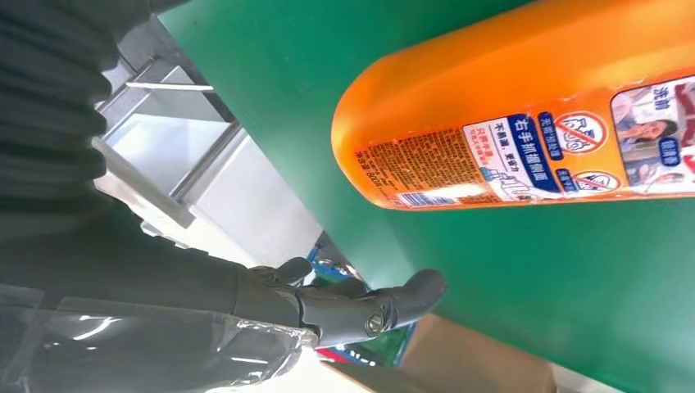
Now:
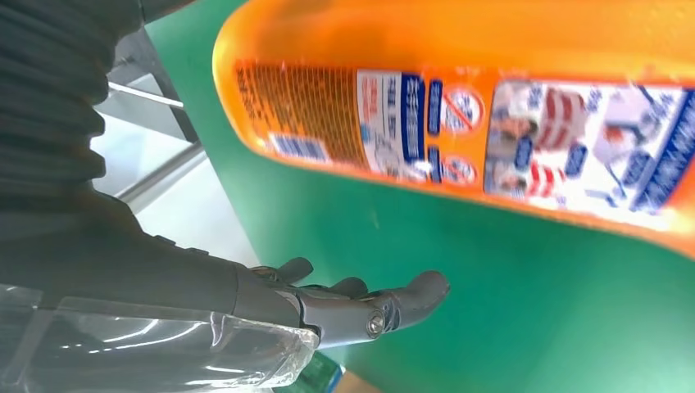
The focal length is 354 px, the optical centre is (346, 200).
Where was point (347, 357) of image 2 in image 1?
hidden
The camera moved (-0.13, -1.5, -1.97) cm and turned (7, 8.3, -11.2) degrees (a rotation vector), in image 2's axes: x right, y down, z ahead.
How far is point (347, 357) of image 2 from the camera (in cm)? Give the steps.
In image 1: hidden, so can't triangulate
Depth ≈ 57.2 cm
